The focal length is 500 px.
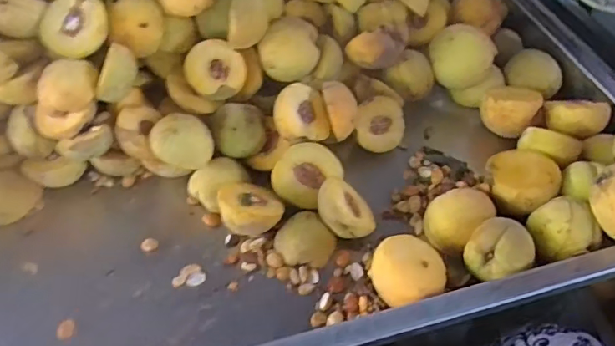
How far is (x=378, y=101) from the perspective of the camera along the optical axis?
576 mm

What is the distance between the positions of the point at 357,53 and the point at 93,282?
0.376 meters

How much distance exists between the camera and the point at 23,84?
51.2cm

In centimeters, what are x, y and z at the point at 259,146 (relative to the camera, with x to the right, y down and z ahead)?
(-5.4, -3.0, 56.4)

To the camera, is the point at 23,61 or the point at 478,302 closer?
the point at 478,302

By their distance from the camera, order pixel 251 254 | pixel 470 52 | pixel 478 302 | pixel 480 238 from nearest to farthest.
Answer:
1. pixel 478 302
2. pixel 480 238
3. pixel 251 254
4. pixel 470 52

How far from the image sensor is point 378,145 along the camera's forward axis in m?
0.584

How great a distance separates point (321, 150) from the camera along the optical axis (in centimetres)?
54.0

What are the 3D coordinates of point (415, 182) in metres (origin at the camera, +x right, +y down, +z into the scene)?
(0.120, 0.011, 0.557)

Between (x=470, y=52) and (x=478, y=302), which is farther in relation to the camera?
(x=470, y=52)

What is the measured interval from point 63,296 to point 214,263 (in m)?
0.144

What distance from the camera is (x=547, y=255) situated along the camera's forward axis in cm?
46.4

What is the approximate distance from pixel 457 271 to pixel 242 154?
0.255 metres

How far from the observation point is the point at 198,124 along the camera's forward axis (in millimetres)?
523

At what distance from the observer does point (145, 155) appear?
51.0 centimetres

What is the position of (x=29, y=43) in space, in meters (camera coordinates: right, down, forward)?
(-0.298, -0.138, 0.537)

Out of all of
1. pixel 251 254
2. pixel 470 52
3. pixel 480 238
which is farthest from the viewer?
pixel 470 52

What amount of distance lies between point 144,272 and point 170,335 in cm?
7.6

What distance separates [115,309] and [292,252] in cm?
17.2

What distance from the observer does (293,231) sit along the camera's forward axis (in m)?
0.496

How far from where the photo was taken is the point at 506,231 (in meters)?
0.446

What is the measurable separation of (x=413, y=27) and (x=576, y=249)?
0.347 m

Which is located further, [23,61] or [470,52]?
[470,52]
